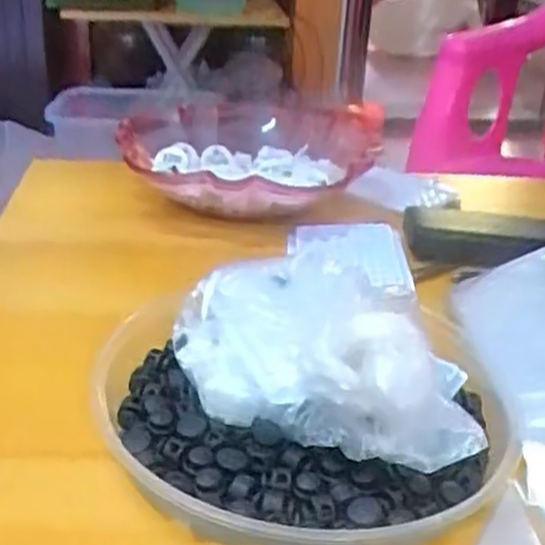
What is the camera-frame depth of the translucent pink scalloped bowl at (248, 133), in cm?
79.4
